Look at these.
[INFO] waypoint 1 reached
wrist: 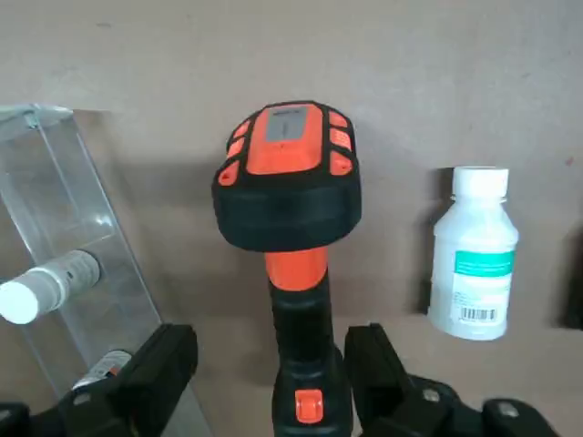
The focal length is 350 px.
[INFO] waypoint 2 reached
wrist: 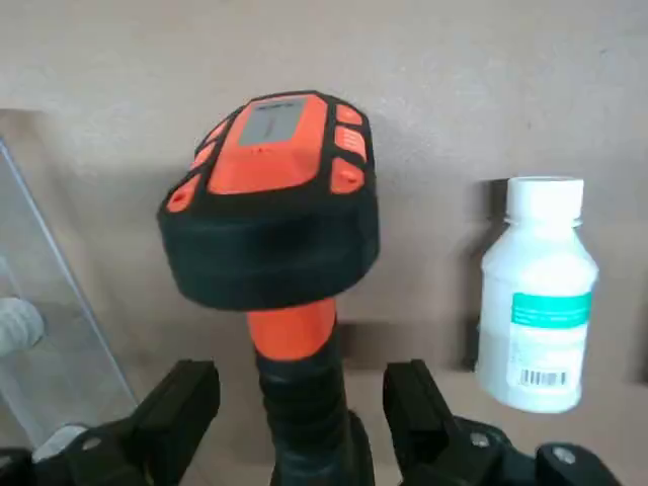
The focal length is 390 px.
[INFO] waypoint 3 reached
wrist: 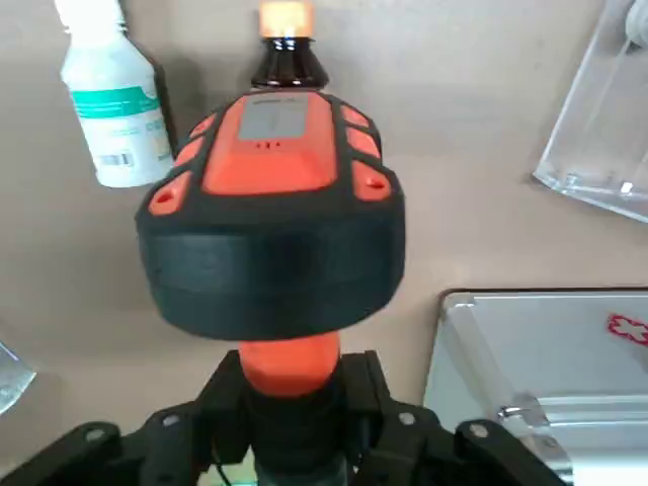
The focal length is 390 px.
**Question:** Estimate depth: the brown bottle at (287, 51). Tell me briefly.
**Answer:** Close to 20.5 centimeters.

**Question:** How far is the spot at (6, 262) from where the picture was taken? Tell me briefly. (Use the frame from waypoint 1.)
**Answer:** About 26.2 centimeters.

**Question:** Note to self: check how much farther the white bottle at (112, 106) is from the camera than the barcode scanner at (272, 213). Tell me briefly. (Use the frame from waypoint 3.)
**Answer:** I'd say 12.8 centimeters.

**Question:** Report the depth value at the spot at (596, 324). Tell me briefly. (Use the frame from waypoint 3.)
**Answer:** Somewhere near 29.1 centimeters.

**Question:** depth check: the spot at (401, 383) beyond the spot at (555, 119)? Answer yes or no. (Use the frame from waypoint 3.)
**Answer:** Yes

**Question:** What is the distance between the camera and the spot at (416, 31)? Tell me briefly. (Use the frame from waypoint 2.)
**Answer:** Roughly 17.3 centimeters from the viewpoint.

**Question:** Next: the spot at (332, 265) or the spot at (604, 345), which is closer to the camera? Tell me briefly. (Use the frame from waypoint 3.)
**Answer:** the spot at (332, 265)

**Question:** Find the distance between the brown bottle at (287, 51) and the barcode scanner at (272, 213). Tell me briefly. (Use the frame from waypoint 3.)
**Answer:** Estimated: 16.2 centimeters.

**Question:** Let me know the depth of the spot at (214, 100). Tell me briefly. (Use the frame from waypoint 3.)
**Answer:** About 24.4 centimeters from the camera.

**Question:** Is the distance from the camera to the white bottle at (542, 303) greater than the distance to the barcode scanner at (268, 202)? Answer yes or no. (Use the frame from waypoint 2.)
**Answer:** Yes

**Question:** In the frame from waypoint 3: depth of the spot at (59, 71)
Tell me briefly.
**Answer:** Somewhere near 23.2 centimeters.

